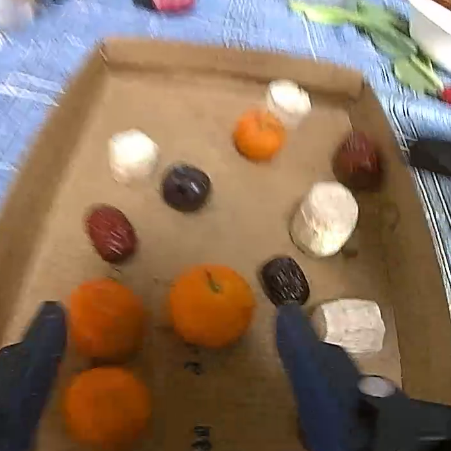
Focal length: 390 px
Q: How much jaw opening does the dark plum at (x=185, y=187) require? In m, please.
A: 0.026
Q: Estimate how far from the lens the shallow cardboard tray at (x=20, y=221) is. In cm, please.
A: 18.4
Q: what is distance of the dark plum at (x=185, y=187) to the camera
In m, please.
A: 0.201
